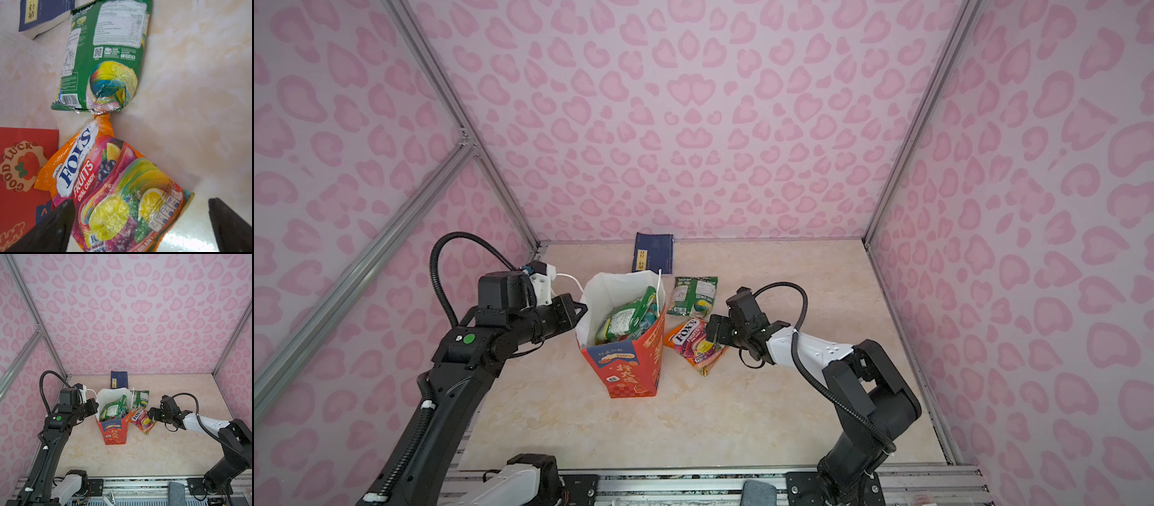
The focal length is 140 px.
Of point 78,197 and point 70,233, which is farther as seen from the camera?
point 78,197

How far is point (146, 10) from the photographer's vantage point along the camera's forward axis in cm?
16.2

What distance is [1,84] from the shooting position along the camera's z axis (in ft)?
1.242

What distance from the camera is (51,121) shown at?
0.838 feet

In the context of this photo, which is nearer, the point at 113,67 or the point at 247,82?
the point at 247,82

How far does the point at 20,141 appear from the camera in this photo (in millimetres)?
192

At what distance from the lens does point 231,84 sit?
0.119 metres

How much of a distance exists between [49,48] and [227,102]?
30.8 centimetres

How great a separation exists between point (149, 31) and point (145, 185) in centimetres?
16.5

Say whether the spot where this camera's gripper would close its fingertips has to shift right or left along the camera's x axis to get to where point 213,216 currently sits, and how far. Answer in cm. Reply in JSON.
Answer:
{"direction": "right", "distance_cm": 4.6}

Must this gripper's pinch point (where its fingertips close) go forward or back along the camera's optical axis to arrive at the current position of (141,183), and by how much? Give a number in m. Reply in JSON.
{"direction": "forward", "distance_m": 0.031}

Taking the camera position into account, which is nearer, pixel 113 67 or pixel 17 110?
pixel 113 67

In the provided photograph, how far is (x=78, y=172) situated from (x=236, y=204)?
0.503 feet

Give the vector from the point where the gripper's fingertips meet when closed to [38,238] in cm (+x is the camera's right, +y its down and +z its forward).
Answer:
(-4.9, -0.3, -2.5)

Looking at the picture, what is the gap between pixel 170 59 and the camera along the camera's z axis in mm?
152

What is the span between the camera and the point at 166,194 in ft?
0.386

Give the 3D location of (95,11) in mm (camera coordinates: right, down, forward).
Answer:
(-38, -135, 183)

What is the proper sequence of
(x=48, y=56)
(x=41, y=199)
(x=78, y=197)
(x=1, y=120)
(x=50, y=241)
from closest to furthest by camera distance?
(x=50, y=241) < (x=78, y=197) < (x=41, y=199) < (x=48, y=56) < (x=1, y=120)

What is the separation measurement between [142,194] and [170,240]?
59 mm

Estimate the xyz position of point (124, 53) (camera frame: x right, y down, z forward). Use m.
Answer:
(-0.001, -0.076, 0.158)

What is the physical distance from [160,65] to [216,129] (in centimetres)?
8.8

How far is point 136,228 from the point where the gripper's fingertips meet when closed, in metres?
0.045

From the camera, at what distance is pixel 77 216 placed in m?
0.153

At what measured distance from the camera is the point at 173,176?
139mm

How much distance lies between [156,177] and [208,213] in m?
0.056

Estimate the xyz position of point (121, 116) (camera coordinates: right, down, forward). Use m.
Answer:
(-0.004, -0.011, 0.180)

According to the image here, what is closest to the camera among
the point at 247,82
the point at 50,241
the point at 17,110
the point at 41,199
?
the point at 50,241
